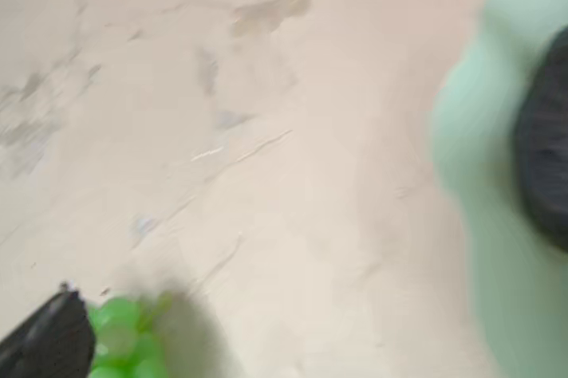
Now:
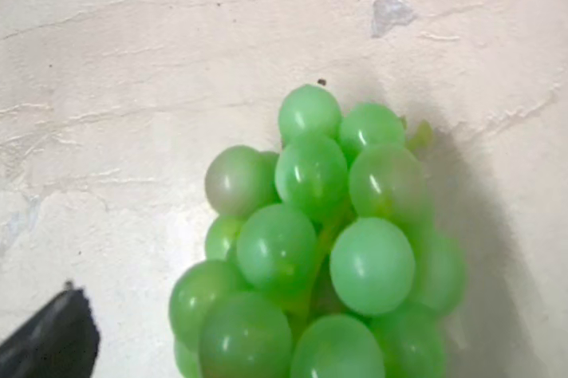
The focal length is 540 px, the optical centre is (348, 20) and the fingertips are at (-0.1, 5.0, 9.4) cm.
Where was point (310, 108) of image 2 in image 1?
[103, 311]
